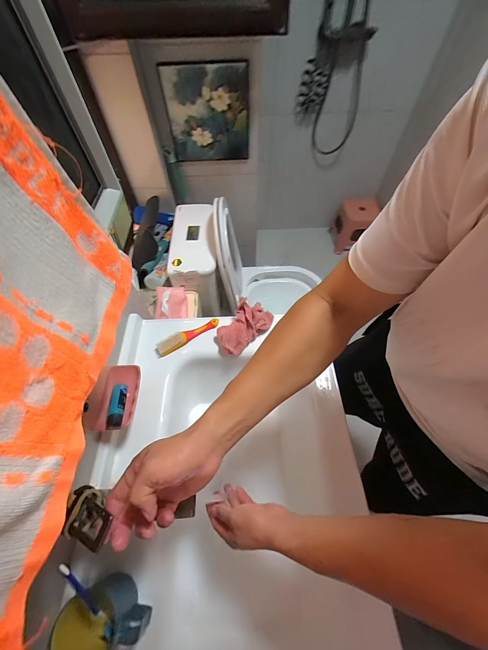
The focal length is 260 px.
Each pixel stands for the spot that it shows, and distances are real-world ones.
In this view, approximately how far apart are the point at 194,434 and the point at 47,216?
267 millimetres

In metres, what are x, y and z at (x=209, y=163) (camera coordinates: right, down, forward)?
(-0.151, -0.709, 1.127)

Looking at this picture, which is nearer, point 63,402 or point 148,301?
point 63,402

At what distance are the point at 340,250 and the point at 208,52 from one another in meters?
1.511

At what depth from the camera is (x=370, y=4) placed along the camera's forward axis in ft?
4.286

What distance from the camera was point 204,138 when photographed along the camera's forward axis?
103.3 cm

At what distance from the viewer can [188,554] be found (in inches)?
24.43

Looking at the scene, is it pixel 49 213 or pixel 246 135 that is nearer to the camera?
pixel 49 213

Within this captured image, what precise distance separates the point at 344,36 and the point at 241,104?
2.783 ft

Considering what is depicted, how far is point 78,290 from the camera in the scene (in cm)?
25.8

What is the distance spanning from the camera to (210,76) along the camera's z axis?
3.009ft

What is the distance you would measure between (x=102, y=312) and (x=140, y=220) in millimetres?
953

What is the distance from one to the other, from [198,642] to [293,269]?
133.1 cm

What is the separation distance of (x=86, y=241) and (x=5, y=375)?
6.06 inches

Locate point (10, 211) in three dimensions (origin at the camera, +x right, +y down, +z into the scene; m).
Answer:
(-0.184, -0.090, 0.204)

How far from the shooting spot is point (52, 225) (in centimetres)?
23.1

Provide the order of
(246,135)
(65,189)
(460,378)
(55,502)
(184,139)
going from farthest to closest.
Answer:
(246,135) → (184,139) → (460,378) → (65,189) → (55,502)

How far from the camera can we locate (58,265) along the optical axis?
240 millimetres

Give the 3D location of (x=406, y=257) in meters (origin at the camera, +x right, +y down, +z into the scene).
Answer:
(0.171, -0.071, 0.271)

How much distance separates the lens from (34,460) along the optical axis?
0.633 feet

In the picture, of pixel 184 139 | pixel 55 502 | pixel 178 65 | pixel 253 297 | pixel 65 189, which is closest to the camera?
pixel 55 502

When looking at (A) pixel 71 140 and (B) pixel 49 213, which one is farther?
(A) pixel 71 140

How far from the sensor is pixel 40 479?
7.64 inches
